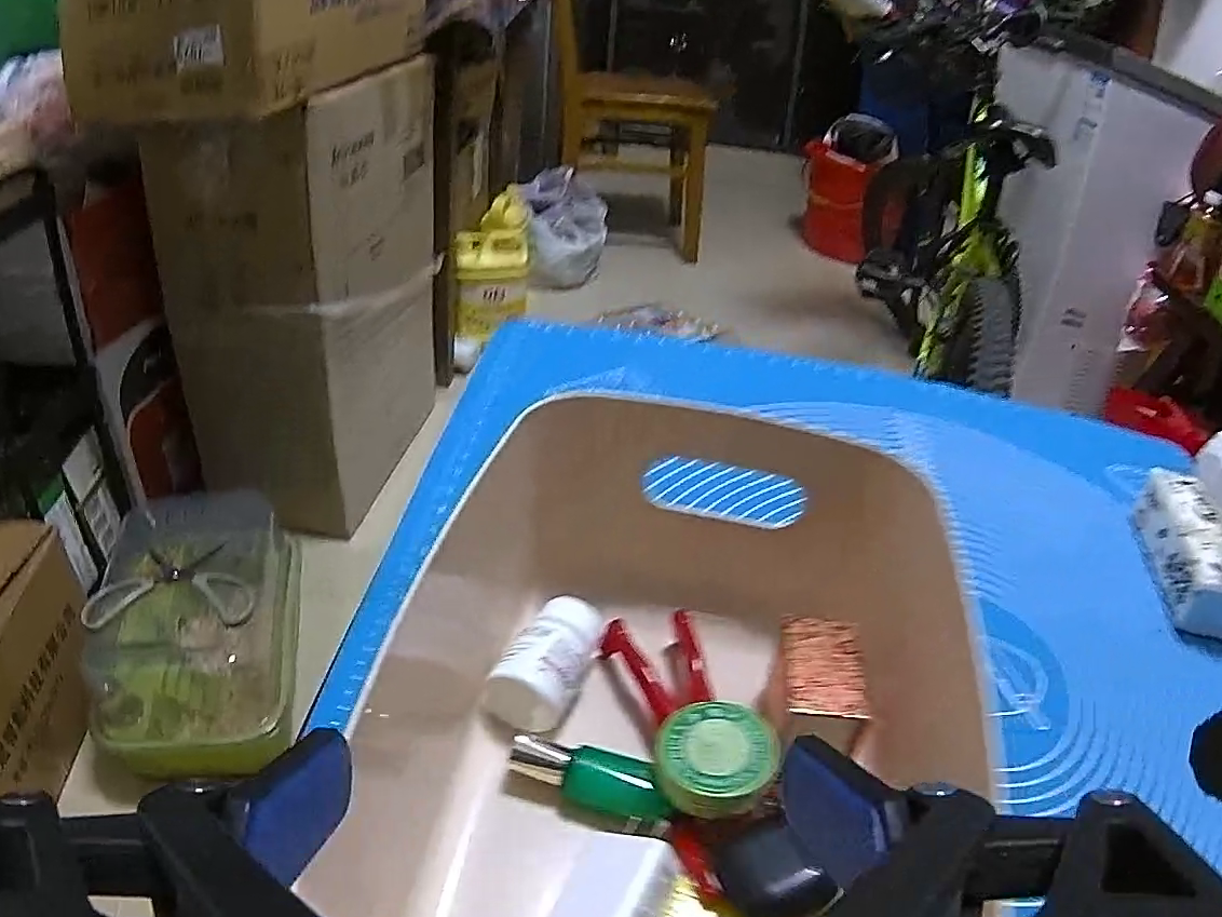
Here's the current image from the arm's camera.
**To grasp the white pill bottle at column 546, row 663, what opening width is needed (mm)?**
39 mm

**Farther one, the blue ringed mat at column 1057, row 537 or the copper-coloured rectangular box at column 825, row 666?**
the blue ringed mat

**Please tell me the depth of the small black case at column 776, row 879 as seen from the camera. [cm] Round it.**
27 cm

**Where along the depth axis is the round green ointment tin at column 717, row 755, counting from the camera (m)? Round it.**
0.31 m

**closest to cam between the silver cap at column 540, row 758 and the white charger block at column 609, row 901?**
the white charger block

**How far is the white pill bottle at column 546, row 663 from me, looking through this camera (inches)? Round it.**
14 in

